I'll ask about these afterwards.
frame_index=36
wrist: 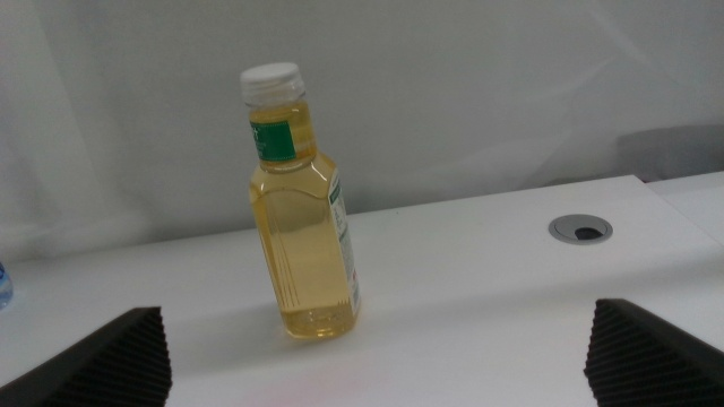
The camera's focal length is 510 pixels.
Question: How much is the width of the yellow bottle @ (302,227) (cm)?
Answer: 6.2

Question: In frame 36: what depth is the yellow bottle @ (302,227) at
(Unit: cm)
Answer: 34.3

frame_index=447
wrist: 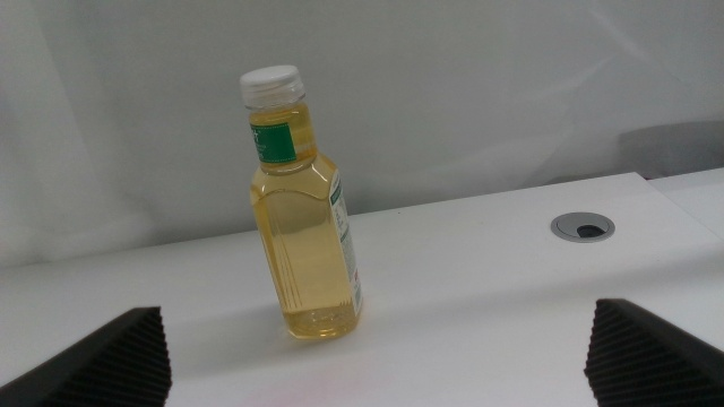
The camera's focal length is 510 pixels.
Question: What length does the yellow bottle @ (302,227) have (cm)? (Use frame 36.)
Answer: 20.6

